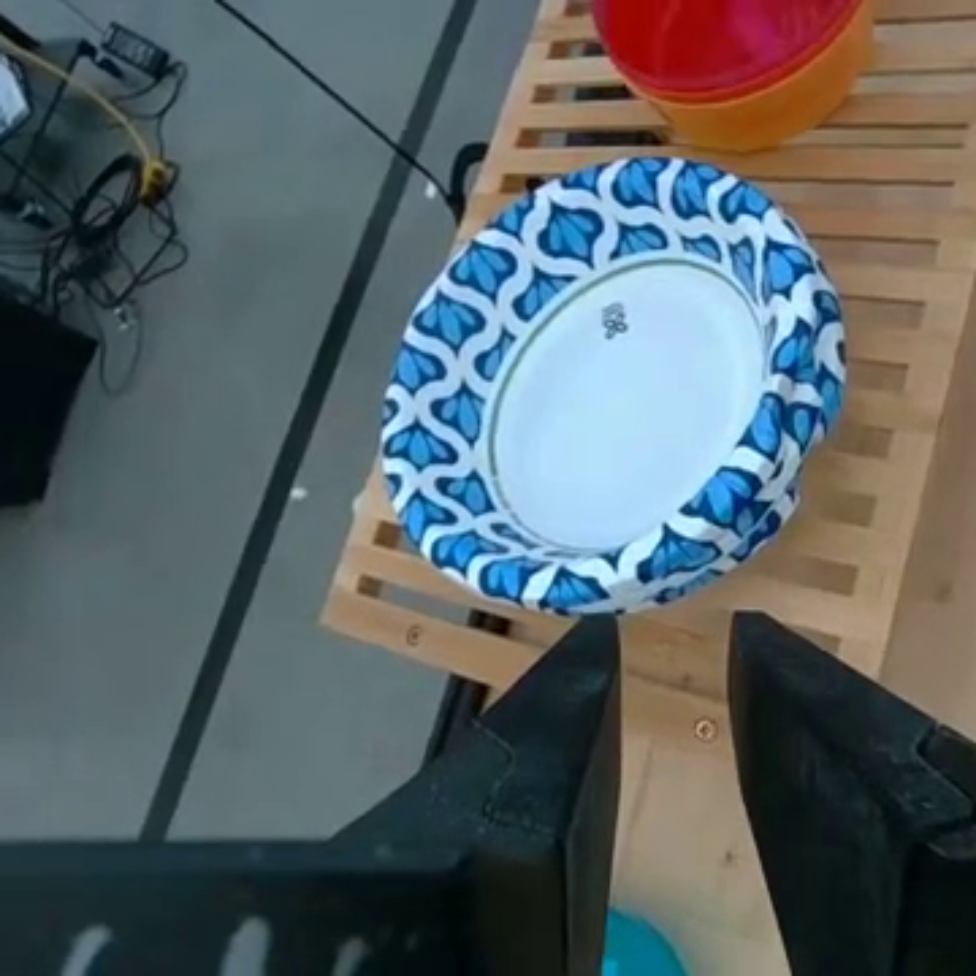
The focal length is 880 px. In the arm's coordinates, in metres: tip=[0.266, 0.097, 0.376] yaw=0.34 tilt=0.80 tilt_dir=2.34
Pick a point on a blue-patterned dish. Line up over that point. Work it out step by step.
Blue-patterned dish: at (614, 402)
Spot straight below the gripper: (936, 780)
Offset right in the picture: about -0.102 m
Offset up in the picture: about 0.153 m
Picture right, in the arm's axes = (cos(yaw), sin(yaw)) = (cos(0.34), sin(0.34)) = (0.943, 0.333)
Picture up, in the arm's axes = (-sin(yaw), cos(yaw)) = (-0.333, 0.943)
Move = offset right * picture right + offset up * picture up = -0.102 * (0.943, 0.333) + 0.153 * (-0.333, 0.943) = (-0.147, 0.110) m
New position = tip + move = (0.266, 0.097) + (-0.147, 0.110) = (0.119, 0.207) m
Distance to move = sqrt((-0.147)^2 + 0.110^2) = 0.184 m
Lined up to begin with (within 0.02 m)? 0.184 >= 0.02, so no
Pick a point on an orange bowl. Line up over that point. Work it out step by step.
Orange bowl: at (746, 123)
Spot straight below the gripper: (936, 780)
Offset right in the picture: about -0.028 m
Offset up in the picture: about 0.254 m
Picture right, in the arm's axes = (cos(yaw), sin(yaw)) = (cos(0.34), sin(0.34)) = (0.943, 0.333)
Picture up, in the arm's axes = (-sin(yaw), cos(yaw)) = (-0.333, 0.943)
Move = offset right * picture right + offset up * picture up = -0.028 * (0.943, 0.333) + 0.254 * (-0.333, 0.943) = (-0.111, 0.230) m
New position = tip + move = (0.266, 0.097) + (-0.111, 0.230) = (0.155, 0.327) m
Distance to move = sqrt((-0.111)^2 + 0.230^2) = 0.255 m
Lined up to begin with (within 0.02 m)? 0.255 >= 0.02, so no
